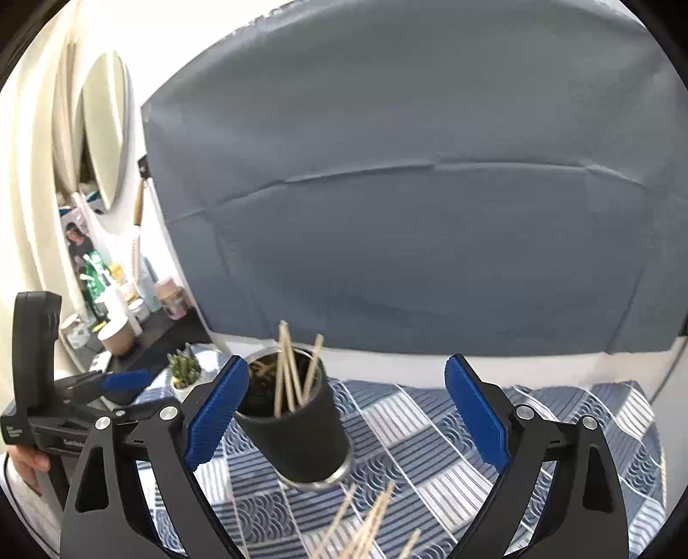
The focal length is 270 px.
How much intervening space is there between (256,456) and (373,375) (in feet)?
0.769

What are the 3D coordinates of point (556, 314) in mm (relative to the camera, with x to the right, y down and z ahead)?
(325, 44, 305)

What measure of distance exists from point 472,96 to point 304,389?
0.379 metres

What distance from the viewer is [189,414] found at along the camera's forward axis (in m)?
0.071

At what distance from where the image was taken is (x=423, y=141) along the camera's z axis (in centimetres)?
27.1

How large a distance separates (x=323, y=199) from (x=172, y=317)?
0.517 m

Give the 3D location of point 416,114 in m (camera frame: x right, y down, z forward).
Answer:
(0.087, -0.202, 0.256)

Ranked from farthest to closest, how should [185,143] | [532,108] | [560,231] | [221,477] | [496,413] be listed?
[185,143] > [221,477] > [560,231] > [532,108] > [496,413]

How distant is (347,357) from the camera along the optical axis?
48.2 cm

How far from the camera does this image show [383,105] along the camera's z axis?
10.40 inches

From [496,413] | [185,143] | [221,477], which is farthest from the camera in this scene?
[185,143]

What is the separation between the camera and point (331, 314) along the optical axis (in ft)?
1.498

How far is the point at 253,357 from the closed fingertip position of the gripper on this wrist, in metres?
0.183

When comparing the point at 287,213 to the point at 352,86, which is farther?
the point at 287,213

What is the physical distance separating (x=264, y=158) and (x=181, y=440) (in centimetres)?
38.4

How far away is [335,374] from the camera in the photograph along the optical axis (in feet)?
1.478

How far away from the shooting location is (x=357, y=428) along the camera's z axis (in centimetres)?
34.1

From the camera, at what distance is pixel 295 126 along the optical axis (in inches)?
12.35

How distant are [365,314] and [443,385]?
6.86 inches

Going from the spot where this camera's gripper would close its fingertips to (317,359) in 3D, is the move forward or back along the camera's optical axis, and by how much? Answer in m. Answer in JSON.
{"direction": "forward", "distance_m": 0.128}

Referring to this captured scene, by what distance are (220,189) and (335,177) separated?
22.1 centimetres

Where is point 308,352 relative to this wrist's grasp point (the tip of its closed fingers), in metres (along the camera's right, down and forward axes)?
(-0.037, 0.034, 0.144)

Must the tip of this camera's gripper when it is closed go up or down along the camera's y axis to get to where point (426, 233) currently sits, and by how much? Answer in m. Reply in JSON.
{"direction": "up", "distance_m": 0.105}

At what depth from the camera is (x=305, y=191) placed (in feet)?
1.176

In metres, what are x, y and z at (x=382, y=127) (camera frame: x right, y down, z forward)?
(0.049, -0.192, 0.279)

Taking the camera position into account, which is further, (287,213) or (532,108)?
(287,213)
